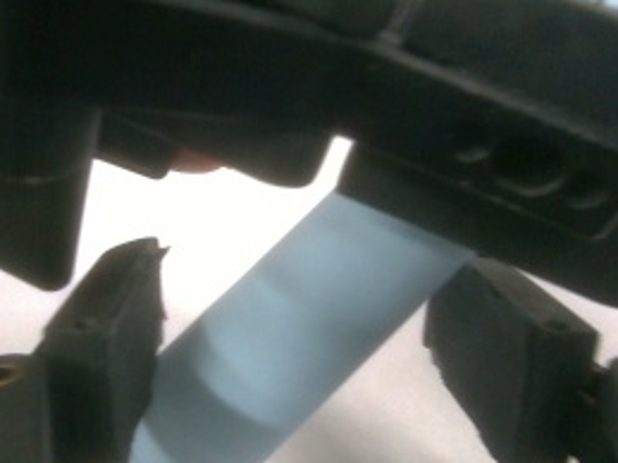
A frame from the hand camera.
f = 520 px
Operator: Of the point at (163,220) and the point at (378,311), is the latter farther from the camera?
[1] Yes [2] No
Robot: 2
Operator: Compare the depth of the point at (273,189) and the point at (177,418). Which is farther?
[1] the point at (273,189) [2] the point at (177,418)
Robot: 1
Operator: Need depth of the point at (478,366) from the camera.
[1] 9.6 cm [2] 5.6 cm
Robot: 1
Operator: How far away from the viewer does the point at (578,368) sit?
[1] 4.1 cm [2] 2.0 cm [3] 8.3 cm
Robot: 3
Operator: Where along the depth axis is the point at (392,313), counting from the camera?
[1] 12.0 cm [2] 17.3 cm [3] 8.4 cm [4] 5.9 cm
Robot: 3
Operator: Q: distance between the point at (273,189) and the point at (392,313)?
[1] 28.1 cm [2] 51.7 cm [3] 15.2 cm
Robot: 3
